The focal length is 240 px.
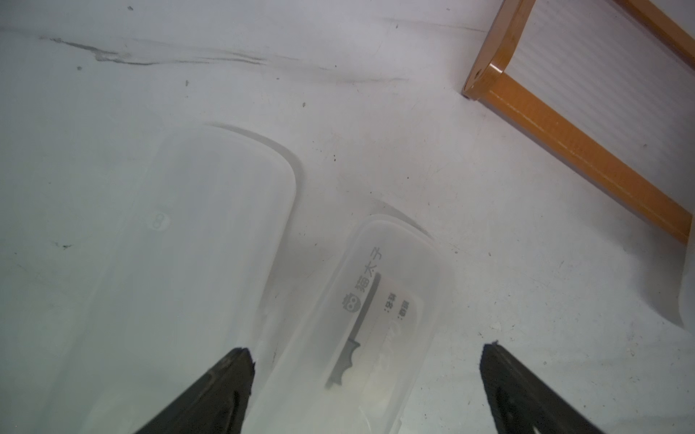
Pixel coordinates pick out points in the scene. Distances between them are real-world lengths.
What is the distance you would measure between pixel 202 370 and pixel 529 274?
22.4 cm

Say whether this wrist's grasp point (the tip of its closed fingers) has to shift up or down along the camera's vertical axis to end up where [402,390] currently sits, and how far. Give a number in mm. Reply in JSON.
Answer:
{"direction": "down", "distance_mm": 52}

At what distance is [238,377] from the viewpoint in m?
0.088

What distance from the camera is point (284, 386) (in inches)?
5.51

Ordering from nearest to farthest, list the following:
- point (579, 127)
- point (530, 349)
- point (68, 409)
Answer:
point (68, 409), point (530, 349), point (579, 127)

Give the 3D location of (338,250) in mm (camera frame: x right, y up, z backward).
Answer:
(-11, -20, -157)

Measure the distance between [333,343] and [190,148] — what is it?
14.0cm

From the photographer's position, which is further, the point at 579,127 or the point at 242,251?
the point at 579,127

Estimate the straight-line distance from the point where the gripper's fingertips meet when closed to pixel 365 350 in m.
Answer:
0.063

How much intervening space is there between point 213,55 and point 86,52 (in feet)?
0.219

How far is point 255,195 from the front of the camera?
5.90 inches

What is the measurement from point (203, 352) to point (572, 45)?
1.168 ft

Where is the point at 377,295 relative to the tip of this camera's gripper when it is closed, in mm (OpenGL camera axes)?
(13, 3, -63)

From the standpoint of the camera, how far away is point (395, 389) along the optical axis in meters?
0.153

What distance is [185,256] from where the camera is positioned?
0.452ft

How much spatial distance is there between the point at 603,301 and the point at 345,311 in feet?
0.692

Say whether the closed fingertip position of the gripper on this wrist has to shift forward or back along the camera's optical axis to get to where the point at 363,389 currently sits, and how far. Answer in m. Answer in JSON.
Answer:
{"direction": "forward", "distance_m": 0.054}

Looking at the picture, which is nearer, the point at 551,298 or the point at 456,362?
the point at 456,362

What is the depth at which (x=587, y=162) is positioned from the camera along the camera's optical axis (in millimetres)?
184

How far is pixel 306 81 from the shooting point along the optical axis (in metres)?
0.166

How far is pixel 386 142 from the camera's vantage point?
17.3 centimetres

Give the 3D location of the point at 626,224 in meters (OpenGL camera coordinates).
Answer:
(0.234, -0.006, -0.212)

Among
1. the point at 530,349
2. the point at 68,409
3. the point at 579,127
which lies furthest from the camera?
the point at 579,127

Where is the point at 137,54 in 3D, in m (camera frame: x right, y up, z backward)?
(-0.132, 0.092, -0.146)

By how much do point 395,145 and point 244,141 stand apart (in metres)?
0.101

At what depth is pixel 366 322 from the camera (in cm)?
15.4
